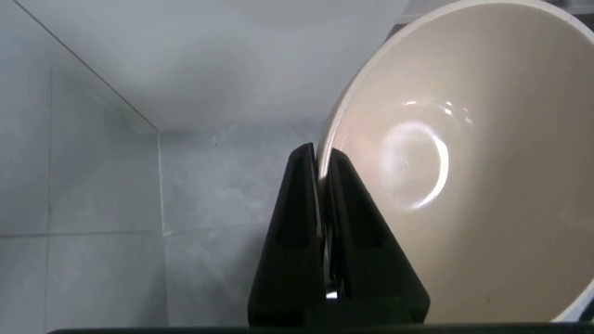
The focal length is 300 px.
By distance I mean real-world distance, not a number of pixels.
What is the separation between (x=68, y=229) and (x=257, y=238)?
42.4 cm

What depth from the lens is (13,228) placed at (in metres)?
0.283

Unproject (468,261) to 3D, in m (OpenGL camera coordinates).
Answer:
(0.103, -0.054, -0.180)

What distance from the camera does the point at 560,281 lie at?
150mm

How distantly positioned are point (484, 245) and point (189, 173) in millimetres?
673

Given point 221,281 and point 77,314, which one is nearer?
point 77,314

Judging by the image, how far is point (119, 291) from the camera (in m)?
0.473

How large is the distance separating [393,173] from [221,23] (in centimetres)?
28.4

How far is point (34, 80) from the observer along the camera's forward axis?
12.90 inches

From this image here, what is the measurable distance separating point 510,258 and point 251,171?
0.638 m

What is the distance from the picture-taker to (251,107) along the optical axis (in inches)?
23.69

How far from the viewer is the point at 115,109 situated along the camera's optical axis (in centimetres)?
50.6

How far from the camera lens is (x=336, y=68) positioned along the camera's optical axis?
504 mm

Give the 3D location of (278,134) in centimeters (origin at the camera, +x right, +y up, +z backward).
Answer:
(-4.7, 9.4, -79.3)

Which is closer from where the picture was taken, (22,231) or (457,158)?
(457,158)

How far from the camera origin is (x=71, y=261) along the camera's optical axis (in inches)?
14.25

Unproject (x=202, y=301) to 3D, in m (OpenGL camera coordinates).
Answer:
(-0.215, -0.300, -0.690)

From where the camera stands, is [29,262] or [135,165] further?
[135,165]

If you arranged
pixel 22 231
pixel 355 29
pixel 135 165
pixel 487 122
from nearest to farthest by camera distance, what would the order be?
pixel 487 122 < pixel 22 231 < pixel 355 29 < pixel 135 165

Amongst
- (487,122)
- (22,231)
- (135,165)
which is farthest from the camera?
(135,165)

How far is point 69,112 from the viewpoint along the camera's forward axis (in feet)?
1.255

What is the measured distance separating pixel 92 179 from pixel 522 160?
1.601ft
